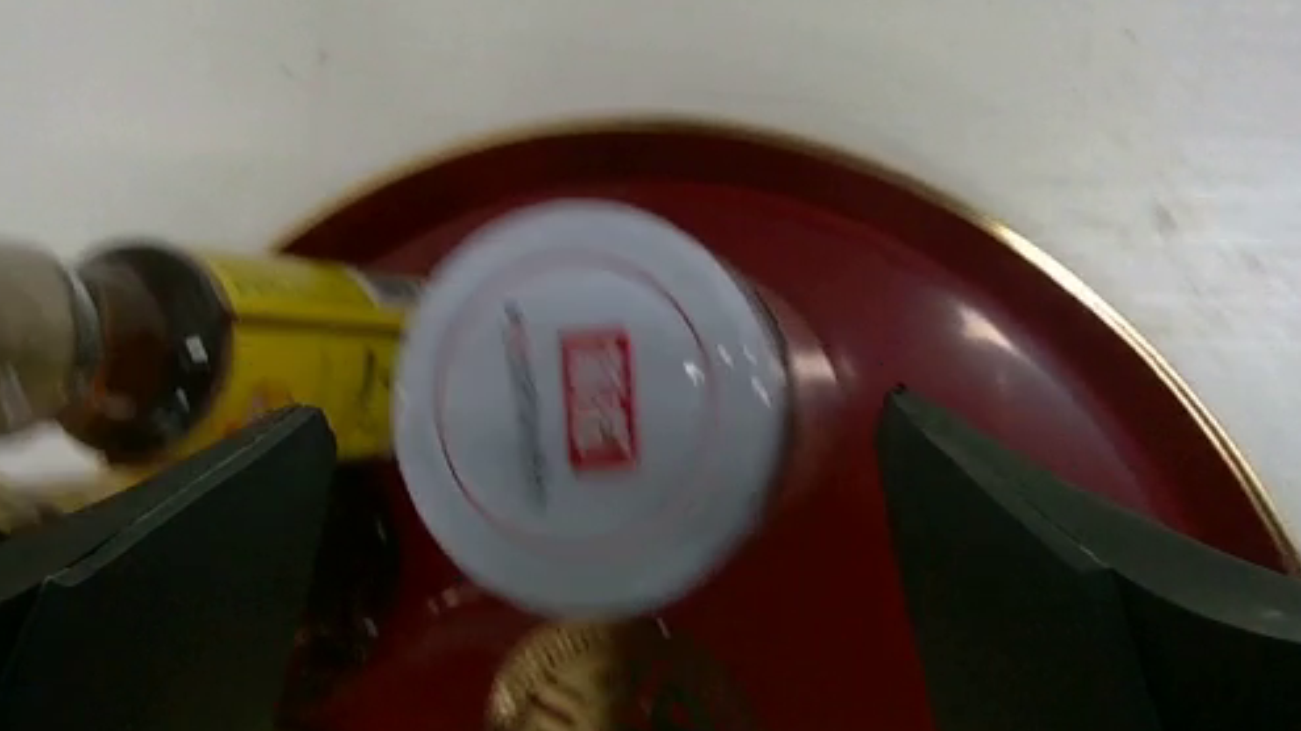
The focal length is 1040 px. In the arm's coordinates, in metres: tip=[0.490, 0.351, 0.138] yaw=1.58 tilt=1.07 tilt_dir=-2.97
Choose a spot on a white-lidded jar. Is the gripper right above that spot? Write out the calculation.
White-lidded jar: at (597, 411)
Where the gripper would land: (613, 426)
Error right in the image ~ -0.002 m
Error up in the image ~ 0.003 m
Image right, in the arm's axes = (cos(yaw), sin(yaw)) = (cos(1.58), sin(1.58)) = (-0.009, 1.000)
Image up, in the arm's axes = (-sin(yaw), cos(yaw)) = (-1.000, -0.009)
Move = error right * image right + error up * image up = -0.002 * (-0.009, 1.000) + 0.003 * (-1.000, -0.009) = (-0.003, -0.002) m
Target = tip + move = (0.490, 0.351) + (-0.003, -0.002) = (0.487, 0.349) m
Length of the move = sqrt((-0.003)**2 + (-0.002)**2) = 0.004 m
Lined up (within 0.02 m)? 0.004 < 0.02, so yes
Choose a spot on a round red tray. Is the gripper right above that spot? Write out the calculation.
Round red tray: at (921, 293)
Where the gripper would land: (613, 426)
Error right in the image ~ 0.043 m
Error up in the image ~ 0.033 m
Image right, in the arm's axes = (cos(yaw), sin(yaw)) = (cos(1.58), sin(1.58)) = (-0.009, 1.000)
Image up, in the arm's axes = (-sin(yaw), cos(yaw)) = (-1.000, -0.009)
Move = error right * image right + error up * image up = 0.043 * (-0.009, 1.000) + 0.033 * (-1.000, -0.009) = (-0.033, 0.043) m
Target = tip + move = (0.490, 0.351) + (-0.033, 0.043) = (0.457, 0.394) m
Length of the move = sqrt((-0.033)**2 + 0.043**2) = 0.054 m
Lined up (within 0.02 m)? 0.054 >= 0.02, so no
